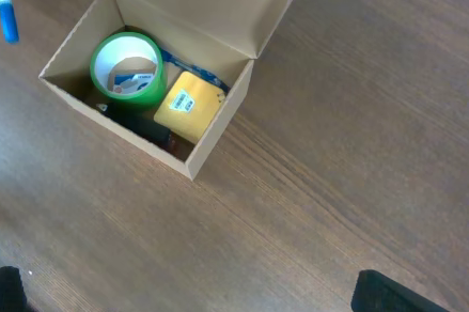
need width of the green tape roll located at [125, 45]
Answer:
Probably around 9.1 cm.
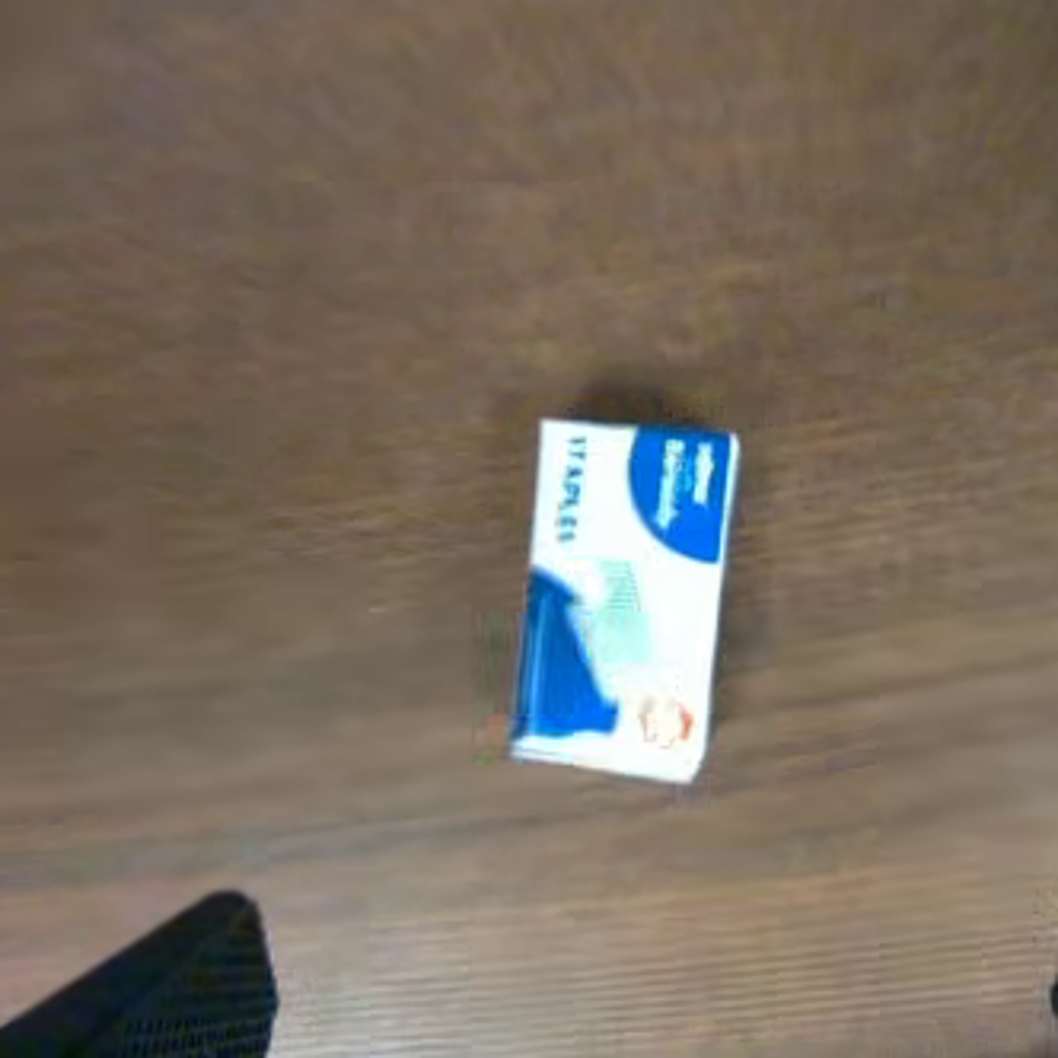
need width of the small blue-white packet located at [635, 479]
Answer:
Probably around 2.9 cm.
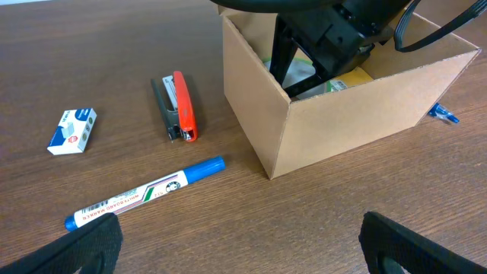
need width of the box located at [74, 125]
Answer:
Probably around 3.5 cm.
